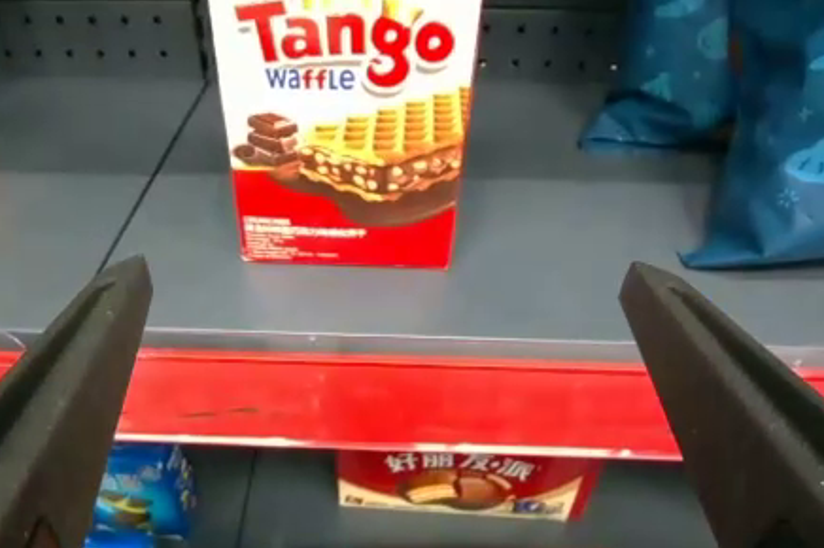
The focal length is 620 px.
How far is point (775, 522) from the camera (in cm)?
7.9
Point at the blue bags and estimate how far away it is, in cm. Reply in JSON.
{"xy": [806, 110], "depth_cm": 27.1}
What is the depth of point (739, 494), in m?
0.087
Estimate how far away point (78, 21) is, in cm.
47.4
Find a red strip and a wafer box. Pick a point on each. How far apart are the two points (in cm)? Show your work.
Red strip: pixel (371, 403), depth ≈ 26.4 cm
Wafer box: pixel (350, 110), depth ≈ 26.4 cm
Gap in the image plane ≈ 12.6 cm
Depth gap = 26.4 - 26.4 = 0.0 cm
Total distance = sqrt(gap in the image plane^2 + depth gap^2) = sqrt(12.6^2 + 0.0^2) = 12.6 cm
